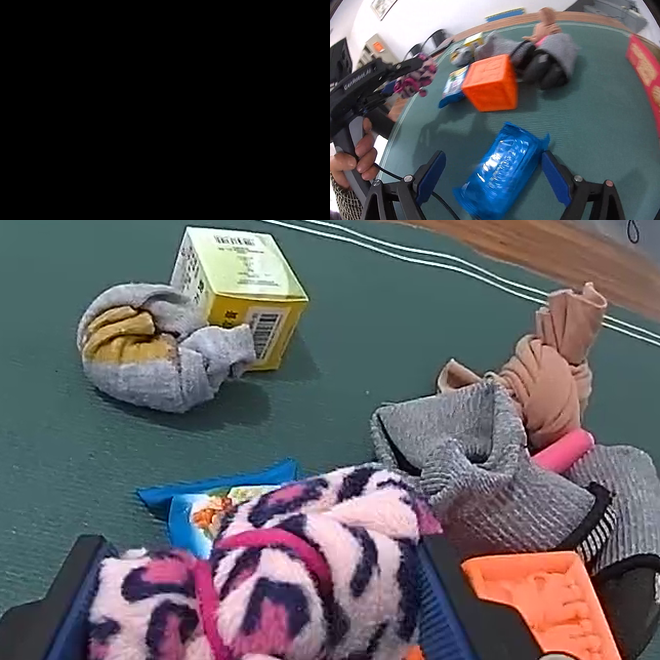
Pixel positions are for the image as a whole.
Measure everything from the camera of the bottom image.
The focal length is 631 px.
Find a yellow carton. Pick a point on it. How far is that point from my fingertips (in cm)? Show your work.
Where the fingertips would meet: pixel (261, 548), depth: about 13.1 cm
Yellow carton: pixel (248, 288), depth: about 26.5 cm
Forward = object depth - fingertip depth = 26.5 - 13.1 = 13.4 cm
Right of the fingertips: about -0.6 cm
Down from the fingertips: about -7.5 cm
Straight-line distance = sqrt(forward^2 + right^2 + down^2) = sqrt(13.4^2 + (-0.6)^2 + (-7.5)^2) = 15.4 cm
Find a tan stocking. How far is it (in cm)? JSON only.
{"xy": [551, 370], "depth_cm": 29.9}
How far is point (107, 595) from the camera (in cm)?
9.3
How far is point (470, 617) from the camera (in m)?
0.085
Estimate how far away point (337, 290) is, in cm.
37.2
